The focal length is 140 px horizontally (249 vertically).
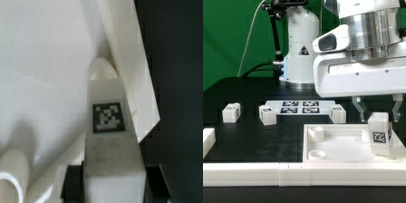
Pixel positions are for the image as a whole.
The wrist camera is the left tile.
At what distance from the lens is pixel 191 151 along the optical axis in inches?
8.12

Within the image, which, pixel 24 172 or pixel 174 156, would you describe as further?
pixel 174 156

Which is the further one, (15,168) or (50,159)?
(50,159)

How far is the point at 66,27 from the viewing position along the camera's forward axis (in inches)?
5.86

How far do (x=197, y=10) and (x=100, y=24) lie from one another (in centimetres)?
11.9

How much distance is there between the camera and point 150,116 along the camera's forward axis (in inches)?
6.07

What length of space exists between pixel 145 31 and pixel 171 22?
0.033m

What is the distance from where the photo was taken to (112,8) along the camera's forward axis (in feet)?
0.419

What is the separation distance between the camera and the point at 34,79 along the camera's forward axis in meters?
0.153

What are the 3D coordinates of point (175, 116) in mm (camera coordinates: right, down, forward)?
(96, 12, 191)

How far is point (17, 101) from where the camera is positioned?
154mm

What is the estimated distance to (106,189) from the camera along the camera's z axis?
0.221ft

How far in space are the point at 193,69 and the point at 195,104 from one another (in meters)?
0.029

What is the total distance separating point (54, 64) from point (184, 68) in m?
0.157

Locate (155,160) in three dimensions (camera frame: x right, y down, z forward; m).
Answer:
(0.072, 0.047, 0.198)

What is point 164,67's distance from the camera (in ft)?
0.579

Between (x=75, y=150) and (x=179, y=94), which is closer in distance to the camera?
(x=75, y=150)

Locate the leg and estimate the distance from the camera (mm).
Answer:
(110, 122), 85 mm
